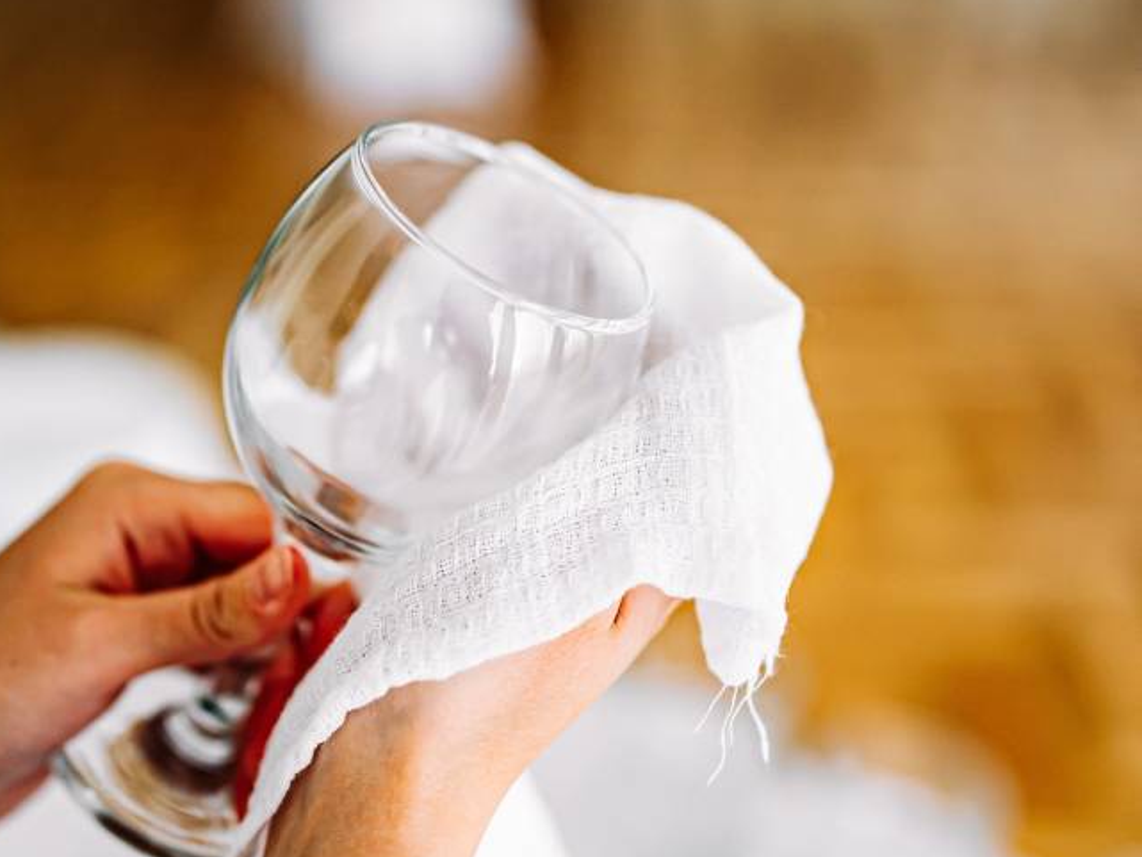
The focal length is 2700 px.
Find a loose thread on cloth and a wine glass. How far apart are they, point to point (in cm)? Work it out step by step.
Loose thread on cloth: at (731, 717), depth: about 58.1 cm
Wine glass: at (380, 408), depth: about 67.0 cm
Gap across the image: about 10.8 cm
Depth gap = 67.0 - 58.1 = 8.9 cm
Distance = sqrt(gap across the image^2 + depth gap^2) = sqrt(10.8^2 + 8.9^2) = 14.0 cm
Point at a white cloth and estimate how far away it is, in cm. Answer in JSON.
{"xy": [604, 510], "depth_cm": 58.7}
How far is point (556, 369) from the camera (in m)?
0.622
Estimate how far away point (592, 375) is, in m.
0.627
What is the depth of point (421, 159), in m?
0.663
